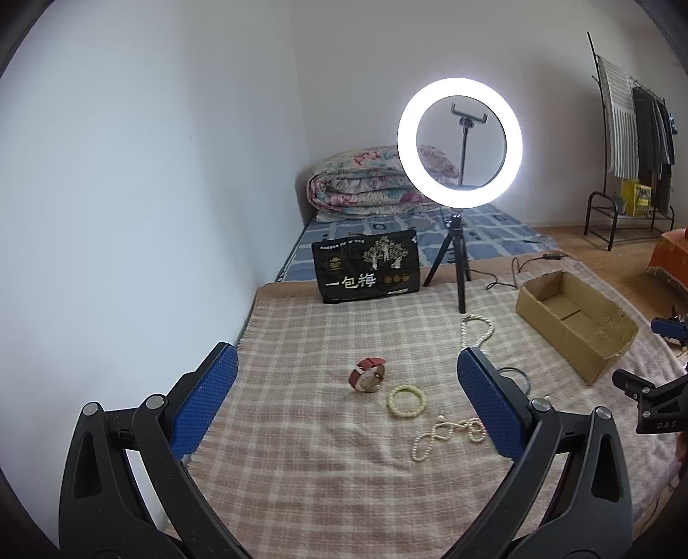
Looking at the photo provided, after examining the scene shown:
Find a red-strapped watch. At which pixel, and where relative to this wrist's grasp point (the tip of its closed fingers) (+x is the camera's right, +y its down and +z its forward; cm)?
(368, 374), offset (3.4, 11.5, 23.4)

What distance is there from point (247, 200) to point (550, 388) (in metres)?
0.780

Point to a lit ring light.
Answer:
(459, 142)

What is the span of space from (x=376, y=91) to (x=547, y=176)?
1420 mm

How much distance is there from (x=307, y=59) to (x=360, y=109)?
19.57 inches

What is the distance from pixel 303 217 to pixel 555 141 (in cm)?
195.4

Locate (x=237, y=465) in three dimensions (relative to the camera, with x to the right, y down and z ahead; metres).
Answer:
(-0.147, 0.266, 0.268)

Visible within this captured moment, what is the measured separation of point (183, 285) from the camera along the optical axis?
1.254ft

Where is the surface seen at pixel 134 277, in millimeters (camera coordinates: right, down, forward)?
(-281, 8, 273)

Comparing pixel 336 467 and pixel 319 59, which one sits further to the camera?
pixel 319 59

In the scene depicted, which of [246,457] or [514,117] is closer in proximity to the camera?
[246,457]

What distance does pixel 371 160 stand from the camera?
1.130 m

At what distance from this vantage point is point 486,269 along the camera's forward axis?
644 millimetres

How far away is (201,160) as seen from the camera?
0.440m

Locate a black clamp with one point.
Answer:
(649,408)

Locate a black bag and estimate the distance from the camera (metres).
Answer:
[368,267], 0.585 metres

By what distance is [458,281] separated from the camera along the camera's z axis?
526 mm

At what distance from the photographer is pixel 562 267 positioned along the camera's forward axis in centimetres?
57.9

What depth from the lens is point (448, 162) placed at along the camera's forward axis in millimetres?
1073

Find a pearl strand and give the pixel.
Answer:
(447, 434)

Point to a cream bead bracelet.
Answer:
[406, 400]

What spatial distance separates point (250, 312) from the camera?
619 millimetres

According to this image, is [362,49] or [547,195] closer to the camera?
[362,49]
